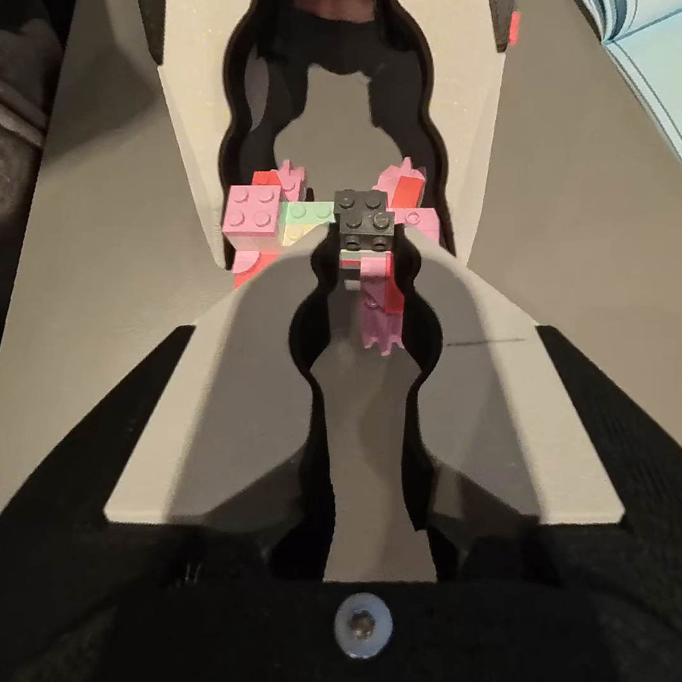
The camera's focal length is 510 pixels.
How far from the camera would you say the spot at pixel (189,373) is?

Roughly 89 mm.

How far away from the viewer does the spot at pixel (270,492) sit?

72 mm from the camera.

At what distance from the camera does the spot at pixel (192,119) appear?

Close to 144 mm.

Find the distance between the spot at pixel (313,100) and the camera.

Around 215 mm.

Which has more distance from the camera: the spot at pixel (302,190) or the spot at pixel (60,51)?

The spot at pixel (60,51) is further away.

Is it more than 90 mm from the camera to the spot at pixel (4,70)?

yes

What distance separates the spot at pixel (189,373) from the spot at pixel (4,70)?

Around 176 mm, point to point.

